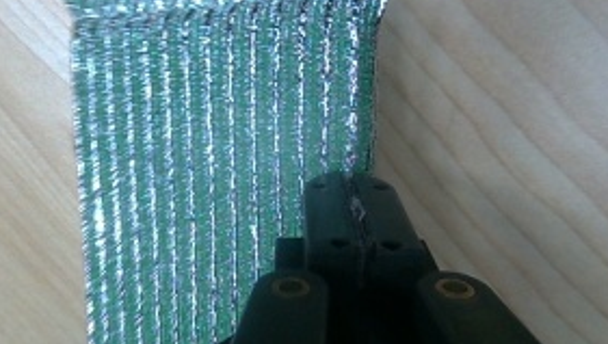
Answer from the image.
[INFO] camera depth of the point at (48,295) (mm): 156
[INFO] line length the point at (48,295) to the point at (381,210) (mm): 126
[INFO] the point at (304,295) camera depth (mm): 71
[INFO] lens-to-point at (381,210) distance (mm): 91
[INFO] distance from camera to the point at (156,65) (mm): 122
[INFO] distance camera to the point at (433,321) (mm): 66
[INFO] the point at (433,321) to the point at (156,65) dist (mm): 93
